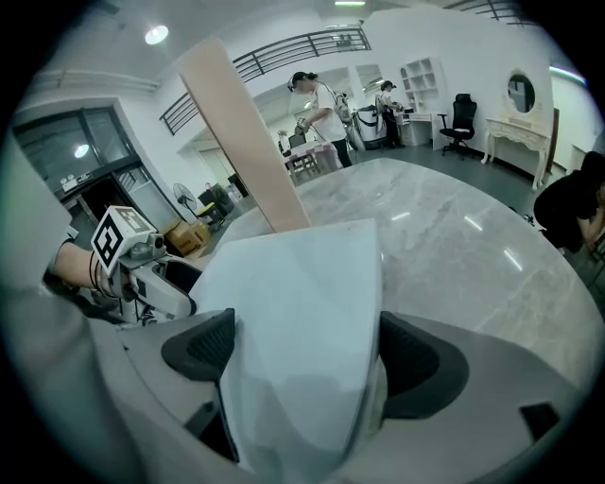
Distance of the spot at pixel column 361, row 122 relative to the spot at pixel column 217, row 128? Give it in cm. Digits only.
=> 393.6
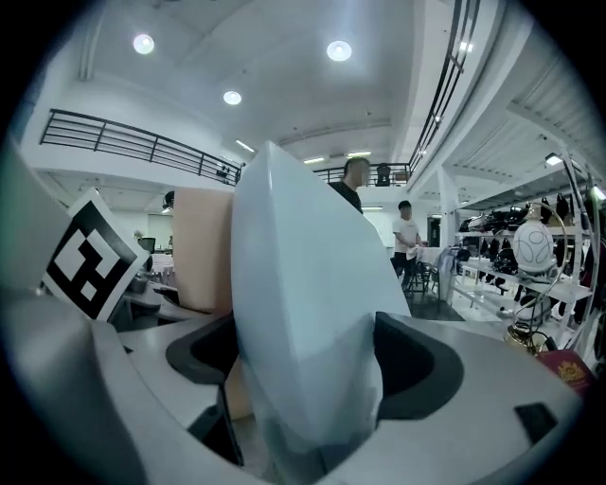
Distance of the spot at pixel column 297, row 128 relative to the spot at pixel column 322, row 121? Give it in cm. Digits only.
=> 115.9
